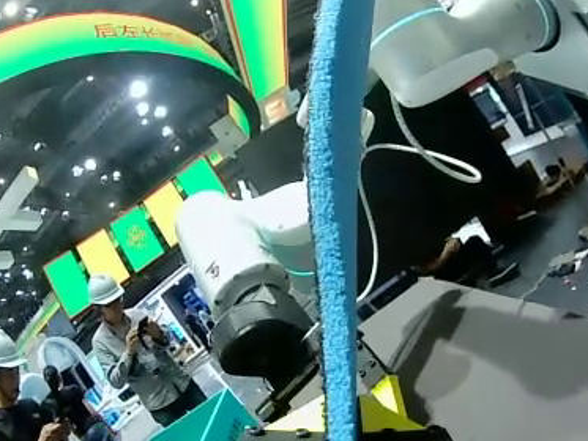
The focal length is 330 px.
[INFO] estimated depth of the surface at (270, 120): 6.19 metres
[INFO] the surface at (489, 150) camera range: 2.49 metres
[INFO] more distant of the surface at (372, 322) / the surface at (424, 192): the surface at (424, 192)
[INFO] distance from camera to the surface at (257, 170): 2.34 metres
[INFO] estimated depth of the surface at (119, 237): 6.18 metres
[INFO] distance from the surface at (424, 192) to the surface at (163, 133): 5.17 metres
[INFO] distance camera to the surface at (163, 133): 5.88 metres
